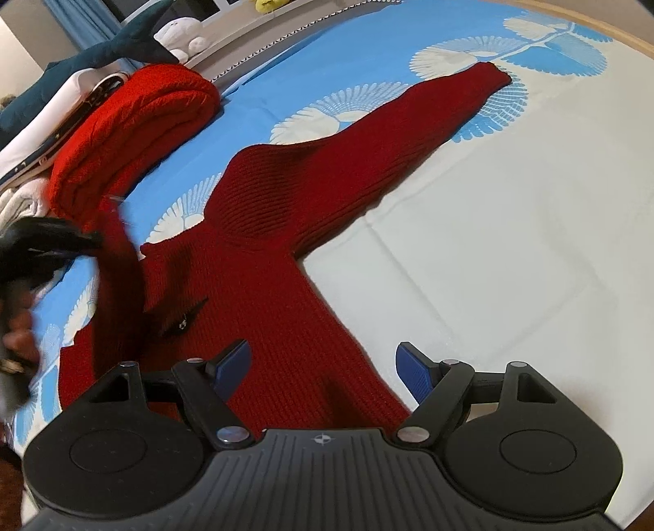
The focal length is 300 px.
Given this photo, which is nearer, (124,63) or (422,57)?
(422,57)

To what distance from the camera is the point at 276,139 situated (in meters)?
0.50

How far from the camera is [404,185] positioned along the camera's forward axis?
31.4cm

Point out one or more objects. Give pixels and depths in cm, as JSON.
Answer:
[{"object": "blue-and-white patterned bedsheet", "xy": [531, 244], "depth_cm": 21.8}, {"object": "folded bright red blanket", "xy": [135, 135], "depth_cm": 64.8}, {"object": "dark red knit sweater", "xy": [285, 261], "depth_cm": 30.7}, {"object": "plush shark", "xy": [102, 53], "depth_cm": 57.1}]

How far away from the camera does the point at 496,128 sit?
302 mm

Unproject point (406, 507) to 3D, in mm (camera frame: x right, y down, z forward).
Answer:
(14, 38, 38)

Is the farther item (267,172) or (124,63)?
(124,63)

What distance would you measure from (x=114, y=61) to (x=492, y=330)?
111.5cm

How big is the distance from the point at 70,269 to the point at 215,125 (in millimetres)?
625

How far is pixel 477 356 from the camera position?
0.20 metres

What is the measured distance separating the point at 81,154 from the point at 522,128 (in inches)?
36.71

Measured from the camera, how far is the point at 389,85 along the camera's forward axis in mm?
454

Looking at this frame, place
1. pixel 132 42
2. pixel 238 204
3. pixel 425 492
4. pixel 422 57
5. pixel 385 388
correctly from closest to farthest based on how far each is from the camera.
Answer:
pixel 425 492 < pixel 385 388 < pixel 238 204 < pixel 422 57 < pixel 132 42

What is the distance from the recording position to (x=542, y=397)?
69 millimetres

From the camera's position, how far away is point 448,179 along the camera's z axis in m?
0.29

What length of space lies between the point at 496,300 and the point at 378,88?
425 millimetres

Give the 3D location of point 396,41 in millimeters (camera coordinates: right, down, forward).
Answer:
(179, -556, 567)

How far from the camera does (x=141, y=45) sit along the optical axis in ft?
2.04
